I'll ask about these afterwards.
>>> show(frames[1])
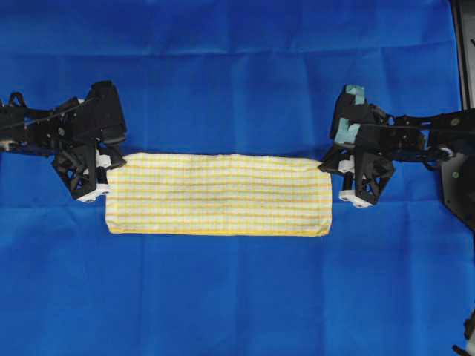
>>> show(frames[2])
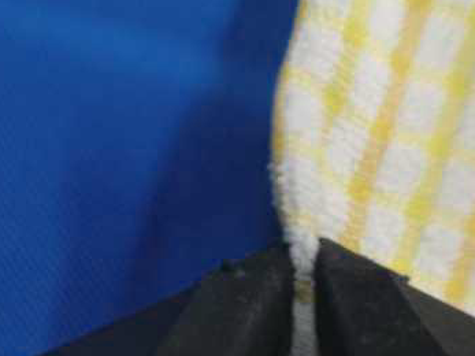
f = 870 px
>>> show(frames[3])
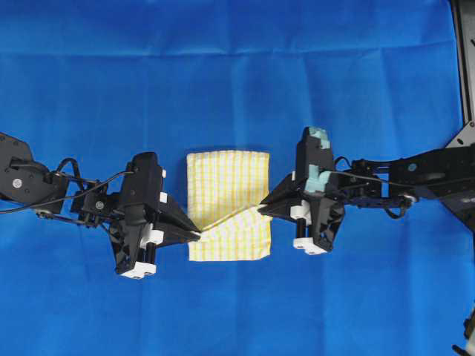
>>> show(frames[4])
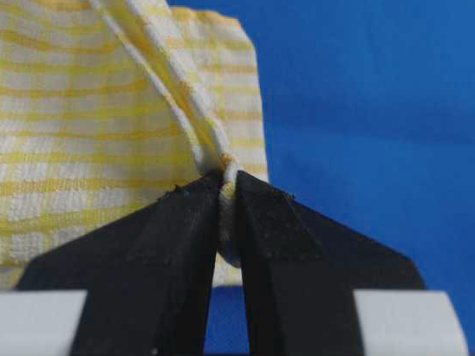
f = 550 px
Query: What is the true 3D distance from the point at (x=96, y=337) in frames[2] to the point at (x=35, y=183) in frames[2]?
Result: ~3.0 inches.
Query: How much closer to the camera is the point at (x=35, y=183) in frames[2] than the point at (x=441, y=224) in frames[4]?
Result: 3.6 inches.
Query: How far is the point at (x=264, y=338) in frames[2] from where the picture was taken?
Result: ~4.6 inches.
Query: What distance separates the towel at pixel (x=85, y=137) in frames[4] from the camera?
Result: ~8.2 inches.
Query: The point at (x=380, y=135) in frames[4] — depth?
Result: ~10.7 inches.
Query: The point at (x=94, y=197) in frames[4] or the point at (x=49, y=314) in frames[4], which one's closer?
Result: The point at (x=49, y=314) in frames[4].
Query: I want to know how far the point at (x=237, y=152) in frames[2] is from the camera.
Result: ~6.9 inches.
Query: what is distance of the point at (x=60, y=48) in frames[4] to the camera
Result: ~9.0 inches.
